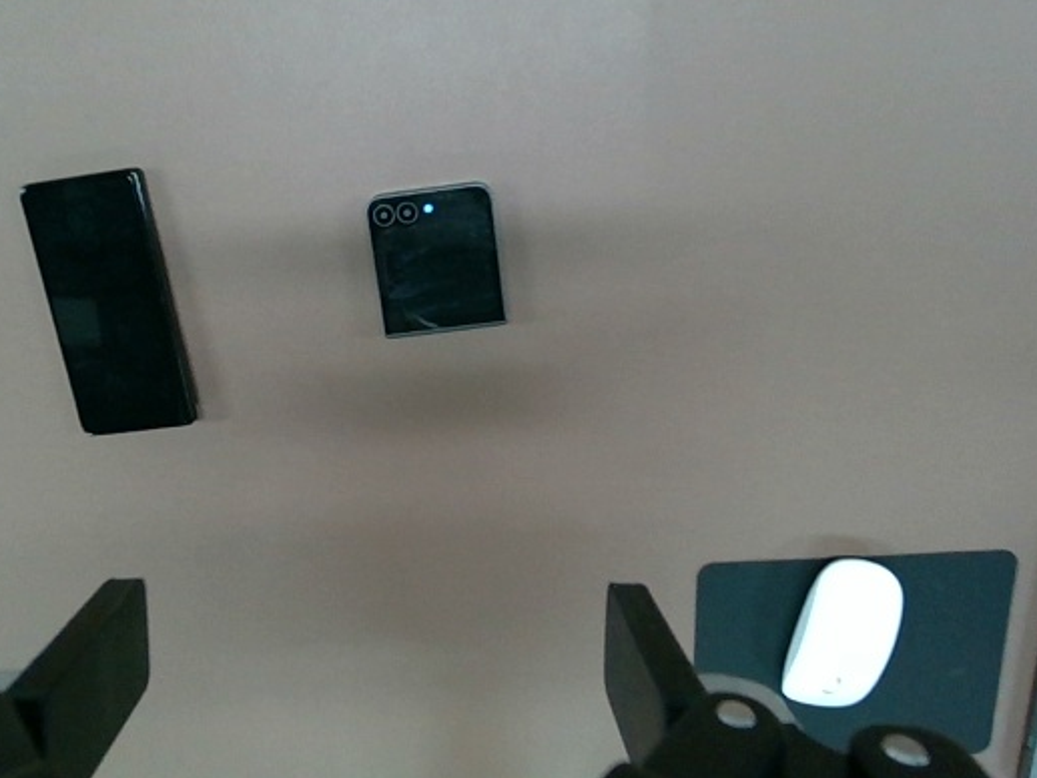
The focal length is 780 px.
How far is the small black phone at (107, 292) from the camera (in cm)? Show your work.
Actual size ≈ 15.8 cm
Endpoints: (80, 176), (140, 430)
Size in the image = √((140 - 80)² + (430 - 176)²) = 261 px
Distance from the camera = focal length · actual size / size in the image = 780 · 15.8 / 261 = 47.2 cm
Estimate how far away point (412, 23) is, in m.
0.42
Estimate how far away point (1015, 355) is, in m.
0.46
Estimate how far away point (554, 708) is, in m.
0.54
